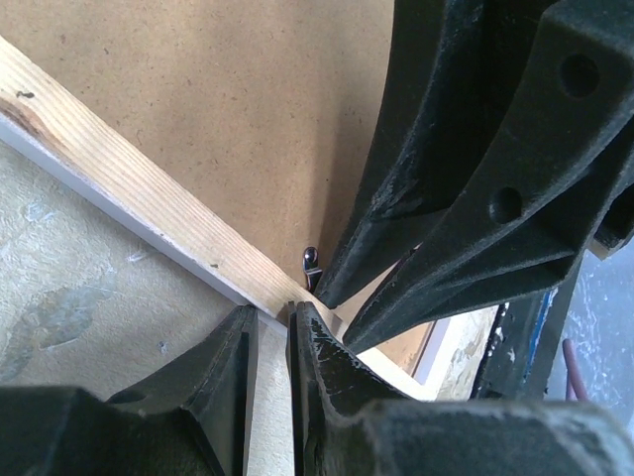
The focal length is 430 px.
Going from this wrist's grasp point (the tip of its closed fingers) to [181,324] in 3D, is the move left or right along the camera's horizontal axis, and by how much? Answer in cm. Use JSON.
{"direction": "left", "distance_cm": 3.1}

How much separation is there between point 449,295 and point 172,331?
0.302ft

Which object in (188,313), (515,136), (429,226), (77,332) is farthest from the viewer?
(429,226)

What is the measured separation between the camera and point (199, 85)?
0.421 ft

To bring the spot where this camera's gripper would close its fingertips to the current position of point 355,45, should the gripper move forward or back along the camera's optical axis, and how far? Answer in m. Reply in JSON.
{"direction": "forward", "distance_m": 0.026}

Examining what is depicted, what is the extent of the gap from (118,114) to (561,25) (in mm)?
103

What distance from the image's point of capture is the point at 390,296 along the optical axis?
0.133m

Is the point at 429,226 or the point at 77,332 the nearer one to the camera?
the point at 77,332

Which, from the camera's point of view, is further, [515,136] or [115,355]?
[115,355]

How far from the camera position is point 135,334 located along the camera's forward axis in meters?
0.130

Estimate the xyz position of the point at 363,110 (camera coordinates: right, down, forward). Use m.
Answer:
(0.019, -0.053, 0.179)

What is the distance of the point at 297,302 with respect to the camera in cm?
14.2

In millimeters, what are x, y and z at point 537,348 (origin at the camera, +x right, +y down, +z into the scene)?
(178, 90, 350)

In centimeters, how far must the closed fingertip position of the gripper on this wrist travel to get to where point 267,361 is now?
3.1

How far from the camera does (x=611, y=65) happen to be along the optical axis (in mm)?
72

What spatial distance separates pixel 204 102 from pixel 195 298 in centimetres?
6.4

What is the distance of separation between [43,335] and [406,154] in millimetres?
115

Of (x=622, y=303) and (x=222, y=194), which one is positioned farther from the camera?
(x=622, y=303)

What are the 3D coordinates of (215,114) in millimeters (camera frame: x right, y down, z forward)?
(-32, -39, 133)

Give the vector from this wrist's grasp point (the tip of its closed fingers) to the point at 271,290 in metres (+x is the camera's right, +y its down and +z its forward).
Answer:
(0.000, -0.009, -0.006)

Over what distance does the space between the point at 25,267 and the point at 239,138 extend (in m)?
0.073

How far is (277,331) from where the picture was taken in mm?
167

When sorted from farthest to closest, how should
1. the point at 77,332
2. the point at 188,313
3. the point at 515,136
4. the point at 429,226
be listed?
the point at 429,226, the point at 188,313, the point at 77,332, the point at 515,136

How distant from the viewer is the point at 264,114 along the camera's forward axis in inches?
5.74

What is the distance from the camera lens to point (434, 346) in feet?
0.751

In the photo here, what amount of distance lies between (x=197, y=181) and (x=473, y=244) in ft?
0.268

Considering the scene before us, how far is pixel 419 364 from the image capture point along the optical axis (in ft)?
0.739
